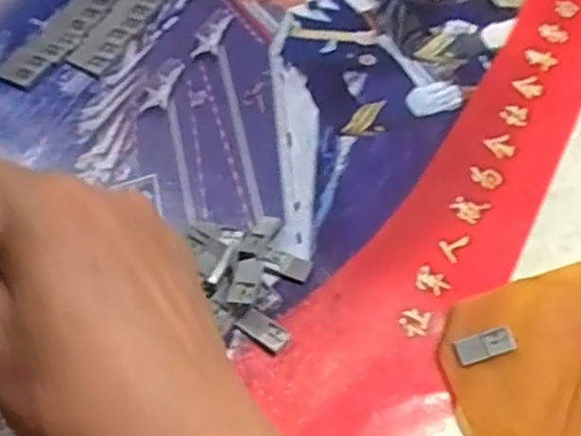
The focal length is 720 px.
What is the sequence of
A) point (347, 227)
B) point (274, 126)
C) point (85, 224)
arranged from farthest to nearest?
point (274, 126)
point (347, 227)
point (85, 224)

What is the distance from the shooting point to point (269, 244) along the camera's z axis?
15.70 inches

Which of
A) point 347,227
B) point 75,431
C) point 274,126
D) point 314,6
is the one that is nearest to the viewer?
point 75,431

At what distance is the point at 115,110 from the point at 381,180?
0.571 ft

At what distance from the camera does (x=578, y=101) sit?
46.2 cm

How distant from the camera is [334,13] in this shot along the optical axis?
0.515 m

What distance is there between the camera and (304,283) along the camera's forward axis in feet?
1.267

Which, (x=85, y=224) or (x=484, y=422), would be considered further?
(x=484, y=422)

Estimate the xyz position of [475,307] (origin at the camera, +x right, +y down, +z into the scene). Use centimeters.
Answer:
(9.7, 4.6, 36.7)

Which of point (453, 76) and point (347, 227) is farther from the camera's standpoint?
point (453, 76)

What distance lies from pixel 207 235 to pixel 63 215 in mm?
200

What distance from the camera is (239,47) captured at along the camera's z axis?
0.494 m

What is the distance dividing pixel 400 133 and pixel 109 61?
7.65 inches

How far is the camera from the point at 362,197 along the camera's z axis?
42.0 centimetres

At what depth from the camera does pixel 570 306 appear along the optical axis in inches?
14.12

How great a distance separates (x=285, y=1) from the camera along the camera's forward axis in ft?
1.694

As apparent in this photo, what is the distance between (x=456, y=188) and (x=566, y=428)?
6.04 inches

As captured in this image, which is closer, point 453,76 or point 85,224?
point 85,224

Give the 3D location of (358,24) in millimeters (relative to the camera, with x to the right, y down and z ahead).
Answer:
(48, -130, 505)

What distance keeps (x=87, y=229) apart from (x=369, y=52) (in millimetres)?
328

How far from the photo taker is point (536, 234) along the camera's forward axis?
0.400m

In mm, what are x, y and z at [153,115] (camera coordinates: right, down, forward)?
(-84, -62, 466)

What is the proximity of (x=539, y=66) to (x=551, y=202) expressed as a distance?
11.2 cm
